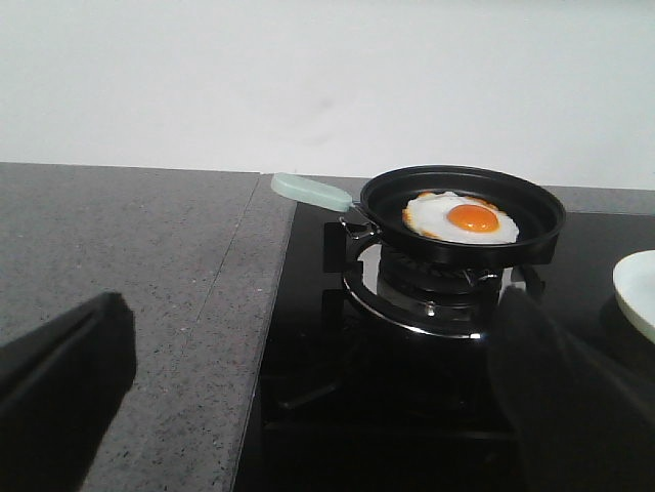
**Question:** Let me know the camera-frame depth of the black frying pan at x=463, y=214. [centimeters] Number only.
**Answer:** 42.5

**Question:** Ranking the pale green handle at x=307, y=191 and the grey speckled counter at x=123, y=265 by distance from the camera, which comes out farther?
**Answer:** grey speckled counter

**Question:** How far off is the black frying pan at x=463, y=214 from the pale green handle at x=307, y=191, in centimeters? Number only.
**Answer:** 14.1

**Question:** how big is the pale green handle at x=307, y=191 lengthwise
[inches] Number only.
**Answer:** 2.6

